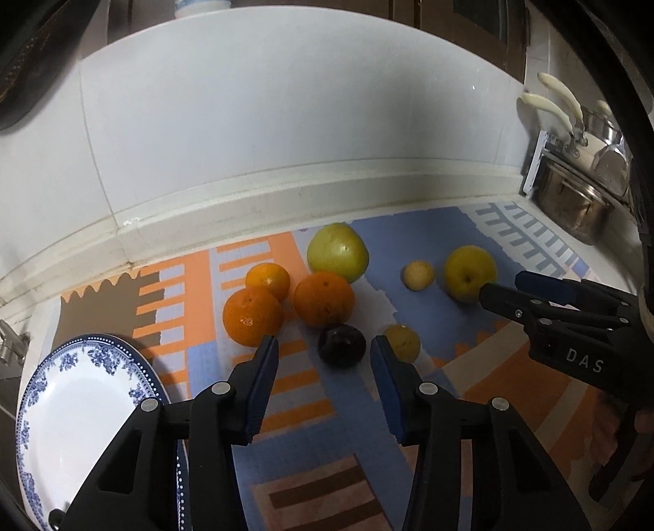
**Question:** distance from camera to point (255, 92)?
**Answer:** 18.3 cm

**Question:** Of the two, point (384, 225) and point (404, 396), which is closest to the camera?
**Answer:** point (404, 396)

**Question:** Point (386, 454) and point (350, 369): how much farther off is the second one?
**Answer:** 4.2 cm

